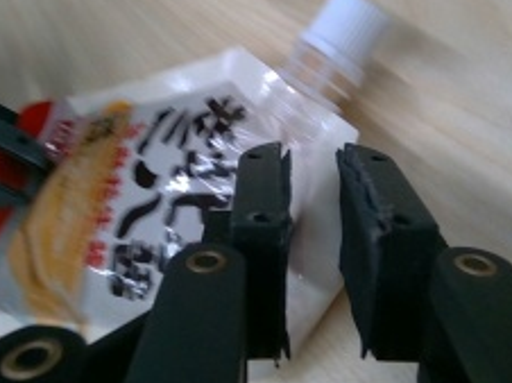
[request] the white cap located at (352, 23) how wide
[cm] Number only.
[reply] 1.8
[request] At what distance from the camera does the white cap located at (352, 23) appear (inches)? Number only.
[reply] 5.1
